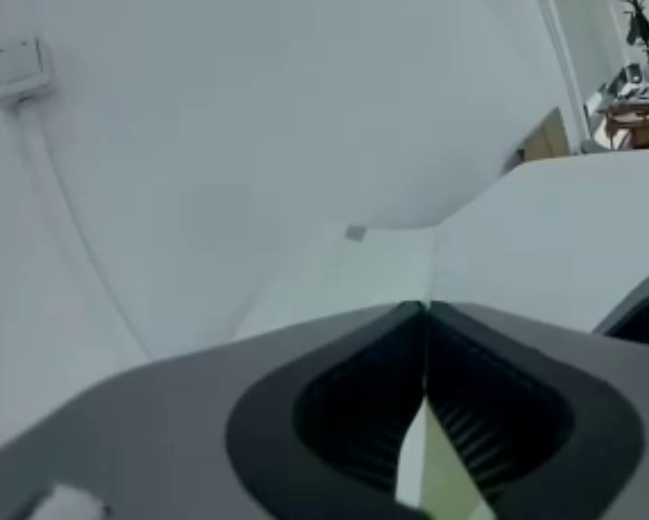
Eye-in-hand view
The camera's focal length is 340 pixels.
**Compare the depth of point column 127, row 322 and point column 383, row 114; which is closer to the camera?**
Point column 127, row 322

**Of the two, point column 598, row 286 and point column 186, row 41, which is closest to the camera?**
Point column 598, row 286

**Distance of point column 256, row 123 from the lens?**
Approximately 56.9 centimetres

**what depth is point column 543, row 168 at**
Approximately 65.9 centimetres

